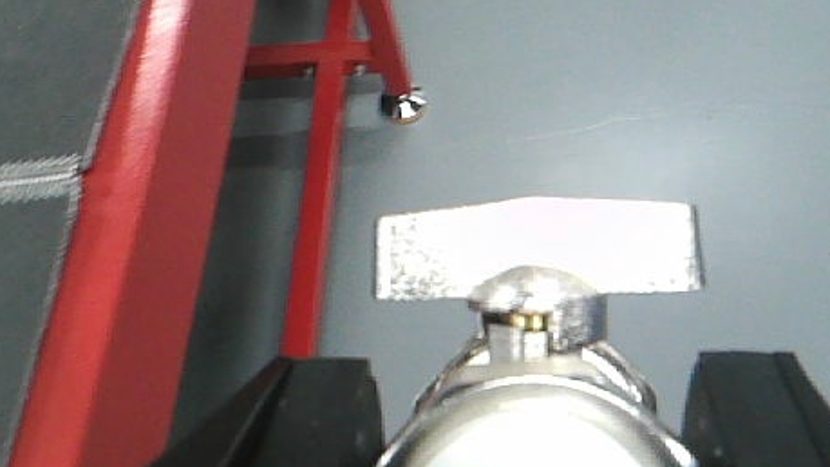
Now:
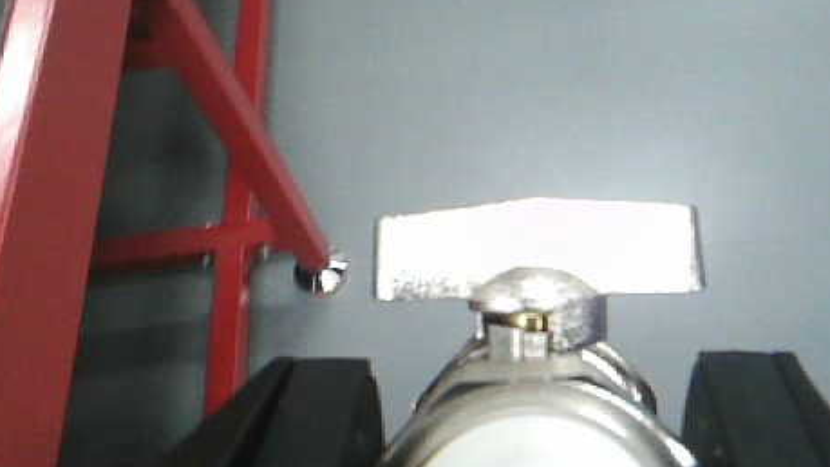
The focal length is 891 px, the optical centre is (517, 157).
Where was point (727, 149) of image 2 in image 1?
[760, 71]
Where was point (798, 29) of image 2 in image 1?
out of view
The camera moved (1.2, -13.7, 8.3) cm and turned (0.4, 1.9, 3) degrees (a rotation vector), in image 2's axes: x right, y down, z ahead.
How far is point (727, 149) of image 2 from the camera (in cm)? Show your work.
Same point in image 1: (760, 71)
Lens distortion: small
With the camera's turn undone = (760, 71) rotated by (-0.4, -1.9, -3) degrees = (724, 66)
Disparity in y = 66 - 149 = -83 px
Pixels from centre = 66 - 157 = -91 px
Depth = (focal length · move down - pixels from centre · move ahead) / disparity = (891 · (-13.7) - (-91) · 8.3) / (-83) = (-12206.7 - (-755.3)) / (-83) = -11451.4 / (-83) = 138.0 cm
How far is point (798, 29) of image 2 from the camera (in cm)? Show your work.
Same point in image 1: out of view, so can't triangulate
Depth ≈ 147.9 cm
